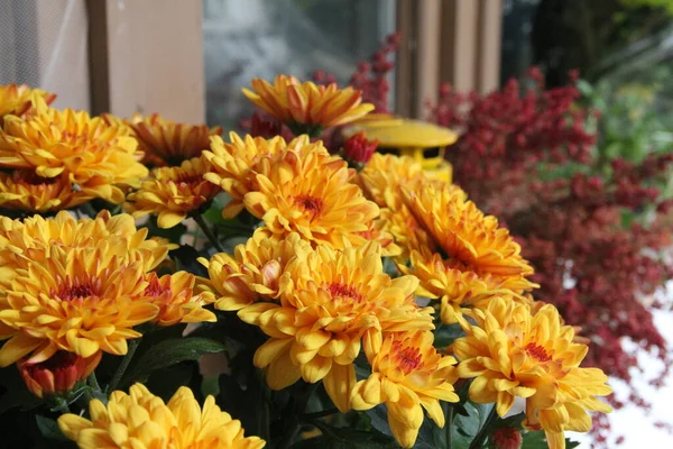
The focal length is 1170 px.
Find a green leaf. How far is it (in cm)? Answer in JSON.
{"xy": [171, 356], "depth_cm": 48.3}
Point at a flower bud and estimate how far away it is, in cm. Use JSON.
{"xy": [57, 373], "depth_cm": 43.3}
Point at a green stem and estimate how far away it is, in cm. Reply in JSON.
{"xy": [123, 365], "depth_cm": 47.5}
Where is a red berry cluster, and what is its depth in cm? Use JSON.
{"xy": [377, 74], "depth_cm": 111.3}
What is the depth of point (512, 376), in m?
0.469
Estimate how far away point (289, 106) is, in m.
0.598
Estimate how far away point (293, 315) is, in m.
0.460
